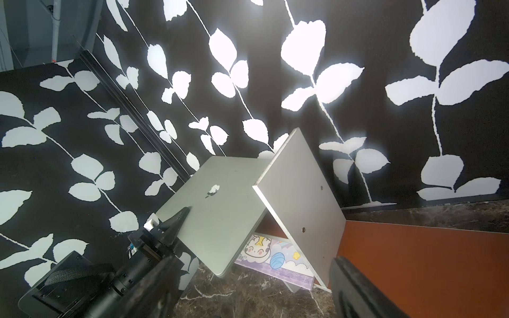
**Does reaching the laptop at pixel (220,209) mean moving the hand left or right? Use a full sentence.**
To grasp the laptop at pixel (220,209), the jaws have to slide left.

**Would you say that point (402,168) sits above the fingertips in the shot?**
Yes.

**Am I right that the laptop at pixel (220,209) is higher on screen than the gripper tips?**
Yes.

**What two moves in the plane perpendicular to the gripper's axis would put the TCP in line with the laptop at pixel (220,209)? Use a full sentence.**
Aligning the claw with the laptop at pixel (220,209) in the gripper frame takes 5.9 cm to the left and 12.3 cm down.

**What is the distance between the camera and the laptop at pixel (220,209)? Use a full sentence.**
The camera is separated from the laptop at pixel (220,209) by 31.9 cm.

